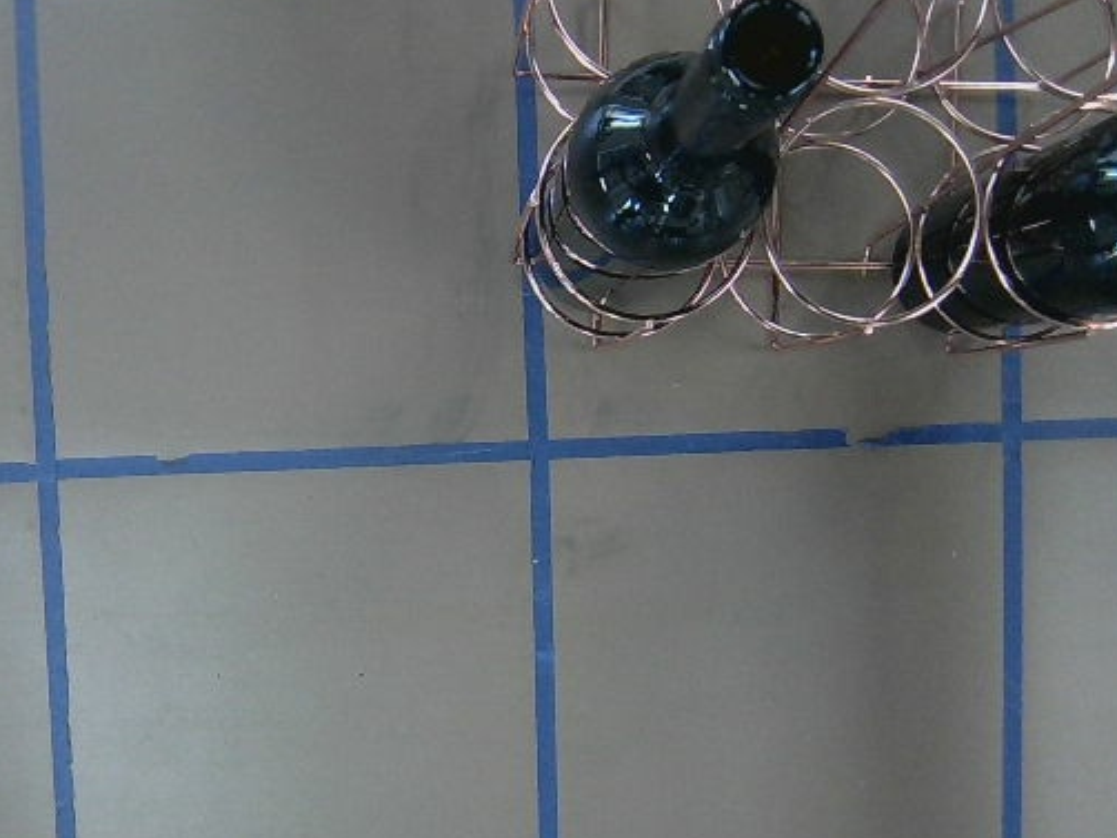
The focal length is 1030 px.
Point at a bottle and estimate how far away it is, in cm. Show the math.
Location: (667, 178)
Edges: (593, 94), (776, 169)
Span in pixels = √((776 - 593)² + (169 - 94)²) = 198 px
Real span ≈ 6.5 cm
Distance from the camera = focal length × real span / span in pixels = 1030 × 6.5 / 198 = 33.8 cm
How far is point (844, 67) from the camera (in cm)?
49.9
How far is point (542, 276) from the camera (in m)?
0.493
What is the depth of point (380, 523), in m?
0.512
